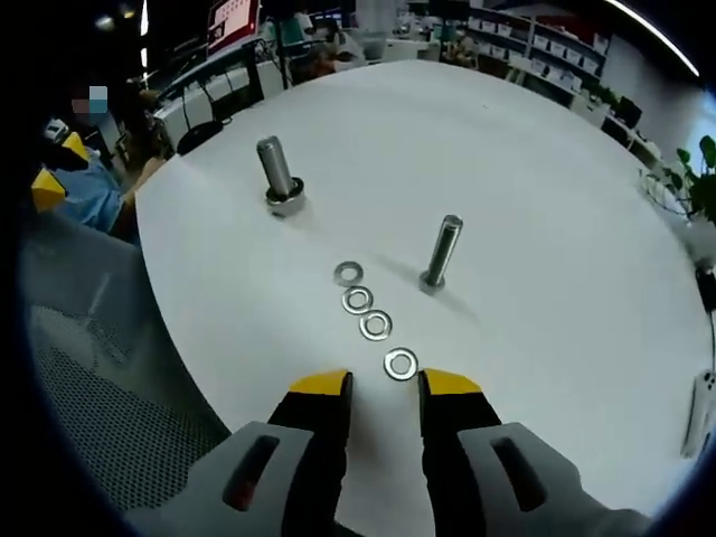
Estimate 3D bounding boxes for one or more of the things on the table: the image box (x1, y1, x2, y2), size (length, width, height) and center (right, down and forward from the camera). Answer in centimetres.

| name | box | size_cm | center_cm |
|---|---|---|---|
| silver metal bolt | [421, 215, 463, 294] | [1.5, 0.9, 6.0] | [4.5, -0.4, 12.5] |

